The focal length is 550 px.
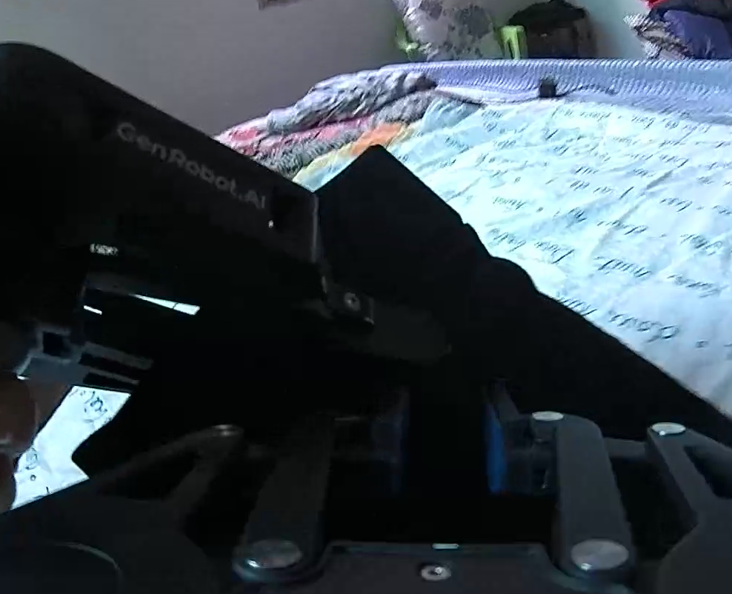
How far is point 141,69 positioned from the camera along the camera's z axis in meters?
1.872

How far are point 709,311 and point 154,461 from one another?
352mm

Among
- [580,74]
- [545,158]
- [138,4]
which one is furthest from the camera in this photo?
[138,4]

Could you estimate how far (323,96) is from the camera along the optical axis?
129.5 centimetres

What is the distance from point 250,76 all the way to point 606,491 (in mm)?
2281

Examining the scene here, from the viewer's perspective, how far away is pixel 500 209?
539 millimetres

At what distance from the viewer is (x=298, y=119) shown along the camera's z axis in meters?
1.223

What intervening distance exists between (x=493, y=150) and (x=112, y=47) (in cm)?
174.2

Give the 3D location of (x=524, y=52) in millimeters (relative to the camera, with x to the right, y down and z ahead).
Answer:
(670, -1067, 2171)

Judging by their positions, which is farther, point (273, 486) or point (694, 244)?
point (694, 244)

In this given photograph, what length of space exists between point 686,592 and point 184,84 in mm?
2239

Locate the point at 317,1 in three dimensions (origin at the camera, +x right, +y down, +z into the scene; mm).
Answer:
(-242, -1264, 2135)

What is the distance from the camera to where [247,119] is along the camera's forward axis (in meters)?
2.133

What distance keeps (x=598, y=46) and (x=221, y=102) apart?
76.40 inches

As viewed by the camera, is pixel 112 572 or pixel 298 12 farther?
pixel 298 12

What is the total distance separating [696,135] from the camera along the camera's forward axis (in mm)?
614

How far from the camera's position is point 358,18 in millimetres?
2241

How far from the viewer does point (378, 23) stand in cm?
228.8

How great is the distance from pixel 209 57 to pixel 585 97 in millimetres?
1508

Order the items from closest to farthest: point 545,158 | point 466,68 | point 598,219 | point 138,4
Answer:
1. point 598,219
2. point 545,158
3. point 466,68
4. point 138,4

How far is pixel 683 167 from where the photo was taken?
0.537m

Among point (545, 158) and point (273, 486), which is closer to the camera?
point (273, 486)

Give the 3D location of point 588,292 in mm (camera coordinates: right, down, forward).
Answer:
(160, -2, 375)
